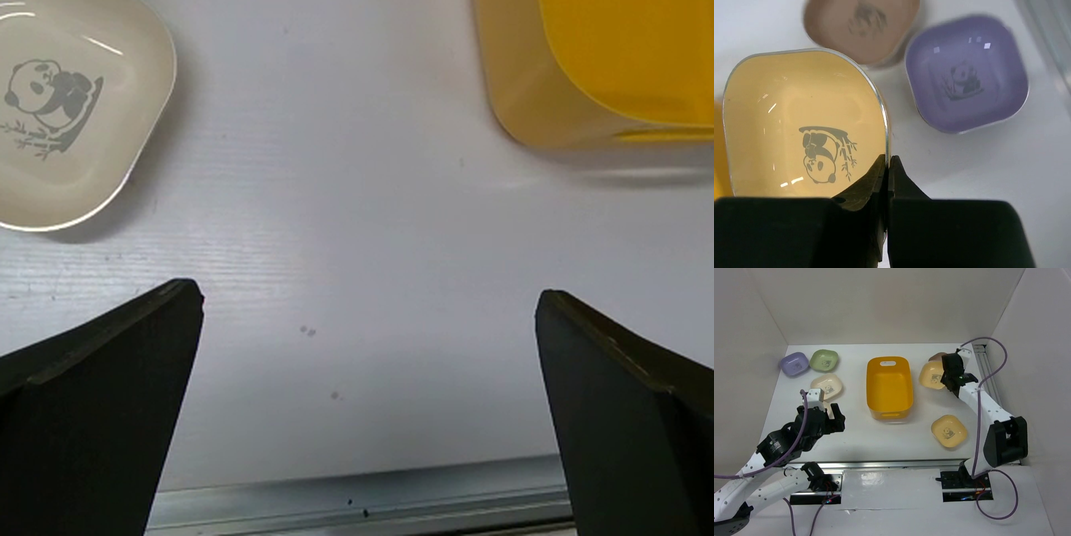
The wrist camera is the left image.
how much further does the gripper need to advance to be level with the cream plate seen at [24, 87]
About 207 mm.

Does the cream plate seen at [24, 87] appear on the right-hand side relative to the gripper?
nope

